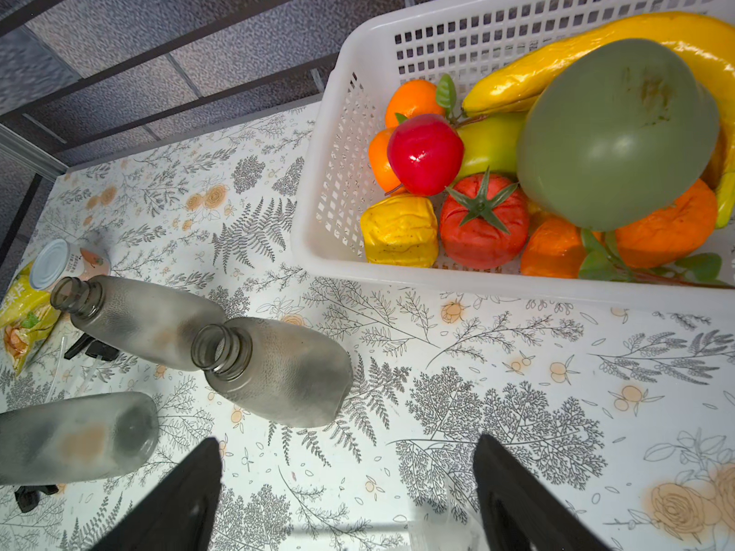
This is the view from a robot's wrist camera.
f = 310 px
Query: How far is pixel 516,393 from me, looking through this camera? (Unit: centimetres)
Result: Around 26.4 cm.
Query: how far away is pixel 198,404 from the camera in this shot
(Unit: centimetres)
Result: Roughly 33.6 cm from the viewpoint.
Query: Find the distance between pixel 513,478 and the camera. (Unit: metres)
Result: Estimated at 0.078 m.
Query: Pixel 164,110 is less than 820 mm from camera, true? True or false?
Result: true
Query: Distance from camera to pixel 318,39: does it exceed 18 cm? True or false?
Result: true
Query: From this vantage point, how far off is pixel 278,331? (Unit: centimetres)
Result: Depth: 21.4 cm.
